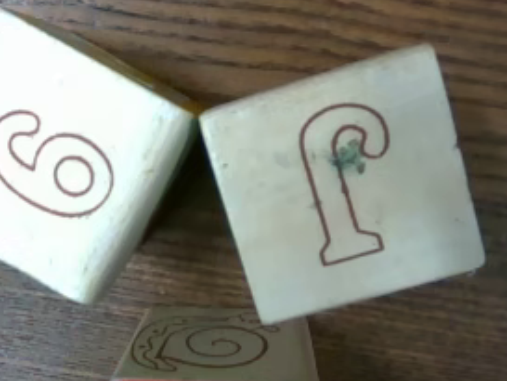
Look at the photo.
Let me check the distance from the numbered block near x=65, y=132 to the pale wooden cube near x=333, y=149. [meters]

0.034

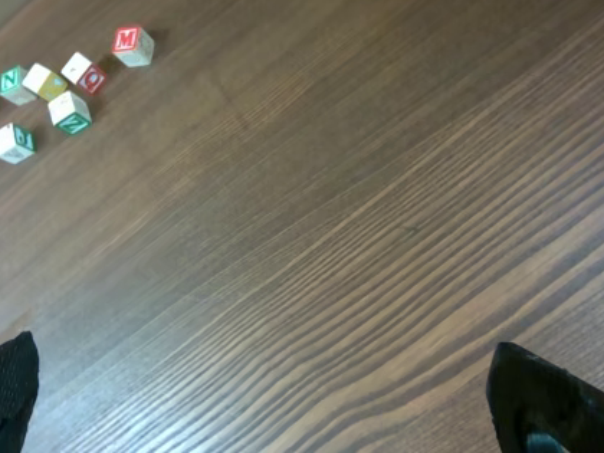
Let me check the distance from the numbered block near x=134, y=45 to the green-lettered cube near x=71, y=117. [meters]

0.102

